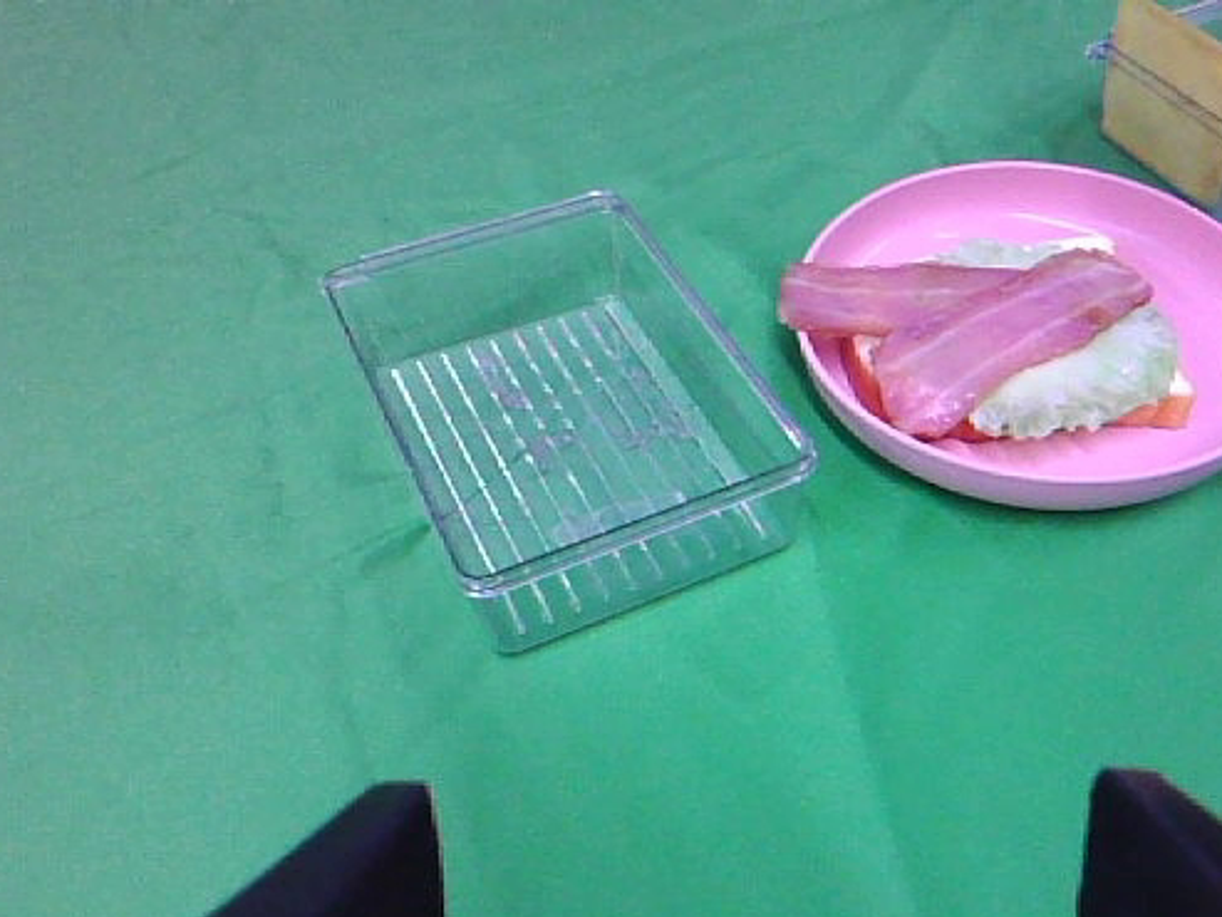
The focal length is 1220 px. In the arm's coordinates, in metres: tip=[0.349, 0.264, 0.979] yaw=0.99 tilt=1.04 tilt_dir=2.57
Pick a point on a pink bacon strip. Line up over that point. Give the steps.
Pink bacon strip: pixel (940, 365)
Where the gripper would land: below the image
Error right in the image ≈ 0.077 m
Error up in the image ≈ 0.310 m
Image right, in the arm's axes = (cos(yaw), sin(yaw)) = (cos(0.99), sin(0.99)) = (0.549, 0.836)
Image up, in the arm's axes = (-sin(yaw), cos(yaw)) = (-0.836, 0.549)
Move = error right × image right + error up × image up = 0.077 × (0.549, 0.836) + 0.310 × (-0.836, 0.549) = (-0.217, 0.235) m
Target = tip + move = (0.349, 0.264) + (-0.217, 0.235) = (0.132, 0.499) m
Length of the move = √((-0.217)² + 0.235²) = 0.320 m
Lined up before the move (within 0.02 m)? 0.320 ≥ 0.02, so no
